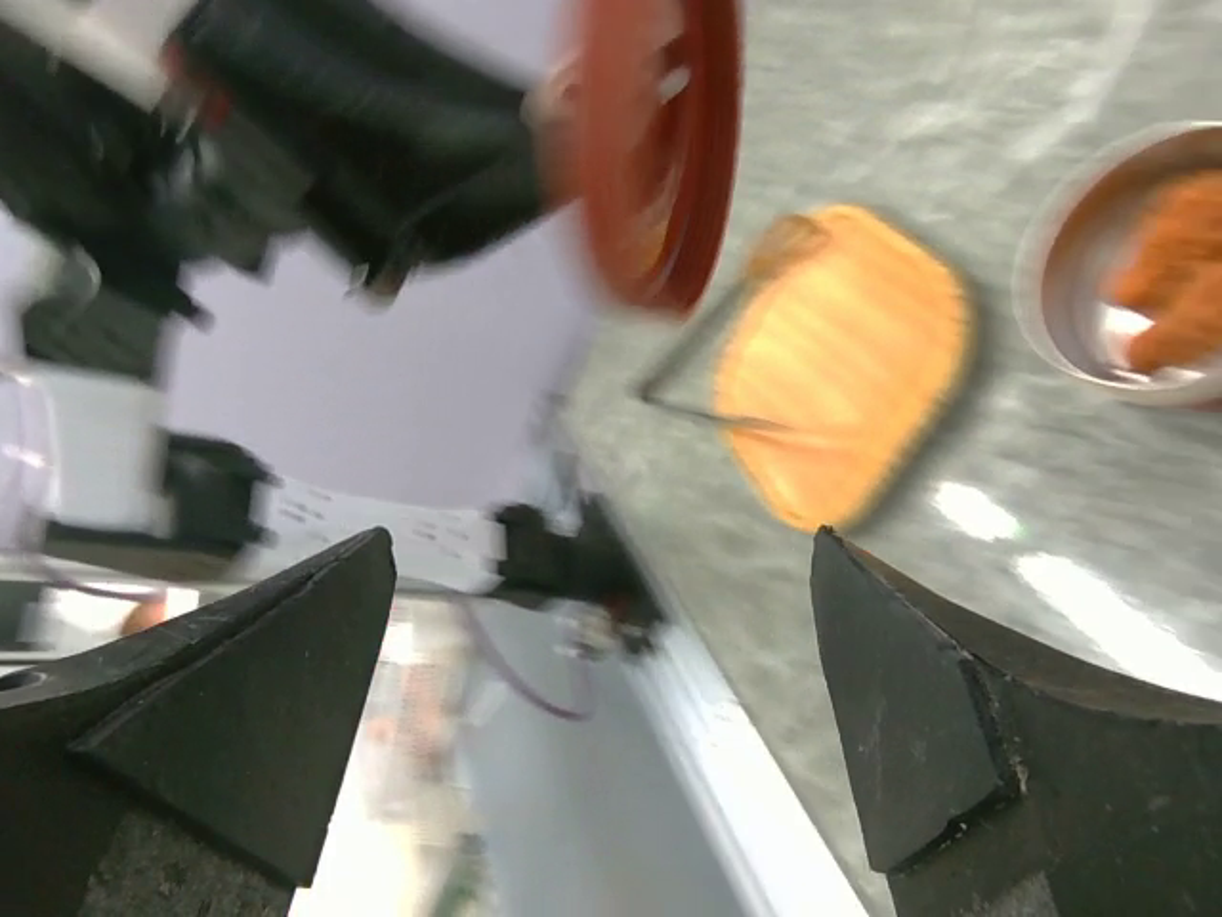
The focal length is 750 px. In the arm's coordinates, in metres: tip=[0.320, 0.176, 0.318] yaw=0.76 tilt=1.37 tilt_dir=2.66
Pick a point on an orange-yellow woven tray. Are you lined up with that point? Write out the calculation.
Orange-yellow woven tray: pixel (846, 348)
Going straight down, the gripper lands: right of the picture
Error right in the picture ~ -0.195 m
Error up in the picture ~ 0.201 m
Picture right, in the arm's axes = (cos(yaw), sin(yaw)) = (cos(0.76), sin(0.76)) = (0.725, 0.689)
Picture up, in the arm's axes = (-sin(yaw), cos(yaw)) = (-0.689, 0.725)
Move = error right * picture right + error up * picture up = -0.195 * (0.725, 0.689) + 0.201 * (-0.689, 0.725) = (-0.280, 0.011) m
Goal = tip + move = (0.320, 0.176) + (-0.280, 0.011) = (0.040, 0.187) m
Length of the move = sqrt((-0.280)**2 + 0.011**2) = 0.280 m
Lined up (within 0.02 m)? 0.280 >= 0.02, so no
